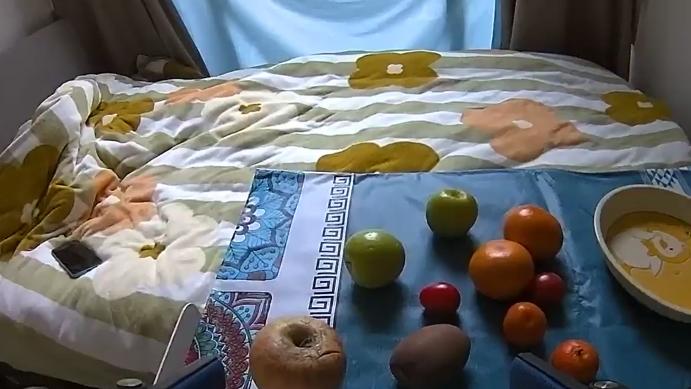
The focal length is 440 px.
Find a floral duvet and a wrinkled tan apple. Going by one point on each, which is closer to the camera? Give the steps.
Floral duvet: at (316, 115), depth ≈ 110.7 cm
Wrinkled tan apple: at (298, 361), depth ≈ 29.1 cm
Compare the depths: 29.1 < 110.7
Closer: wrinkled tan apple
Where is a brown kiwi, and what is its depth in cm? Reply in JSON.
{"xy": [429, 358], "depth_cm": 31.5}
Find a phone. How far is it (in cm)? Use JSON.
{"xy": [77, 258], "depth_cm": 77.4}
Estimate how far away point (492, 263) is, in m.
0.370
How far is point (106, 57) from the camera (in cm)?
144.6
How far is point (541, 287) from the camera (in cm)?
36.8
